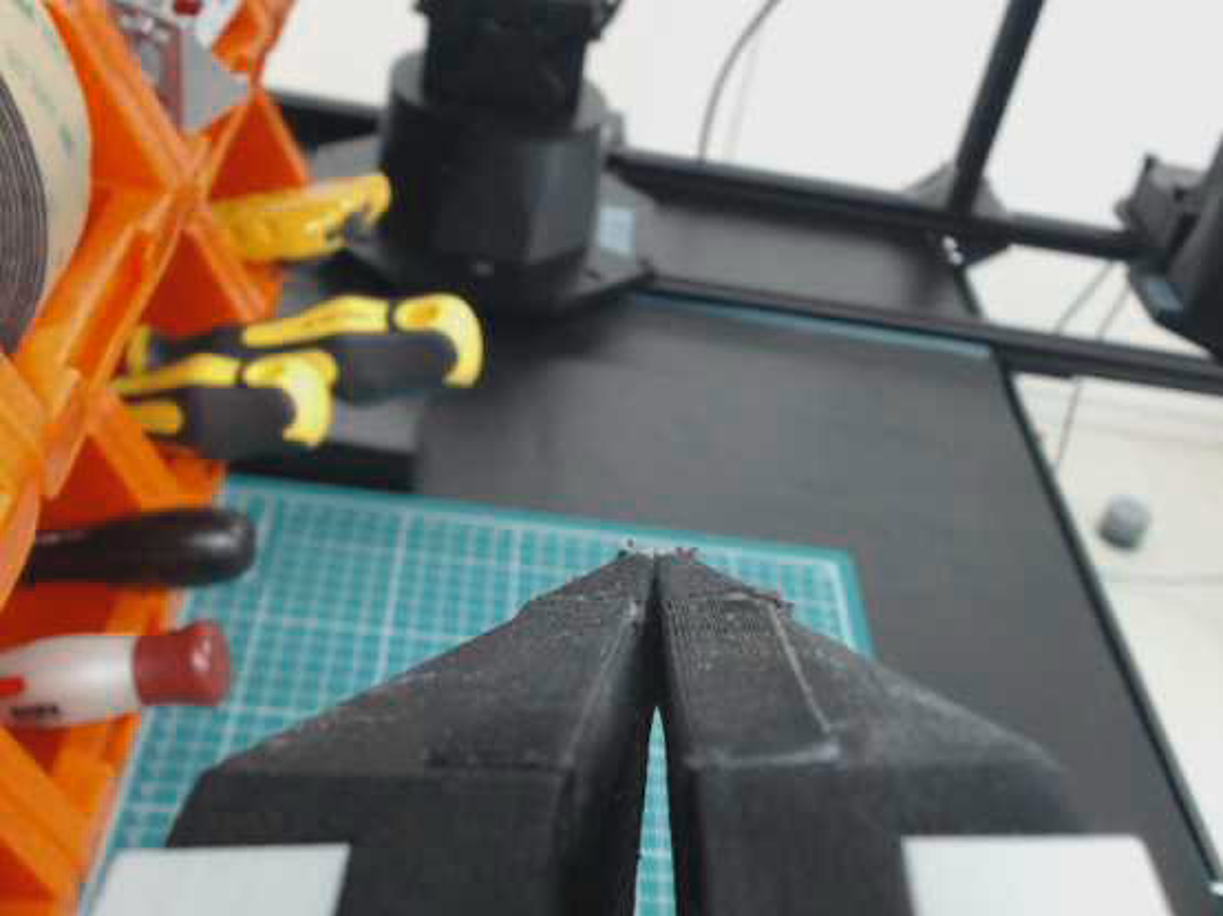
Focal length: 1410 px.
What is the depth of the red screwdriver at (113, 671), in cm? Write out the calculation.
Actual span: about 1.7 cm
Edge pixels: (110, 636), (118, 717)
Span in the image = sqrt((118 - 110)^2 + (717 - 636)^2) = 81 px
Depth = focal length * actual span / span in the image = 1410 * 1.7 / 81 = 29.6 cm
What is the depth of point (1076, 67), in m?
1.76
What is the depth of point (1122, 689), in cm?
60.6
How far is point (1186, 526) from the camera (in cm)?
196.4
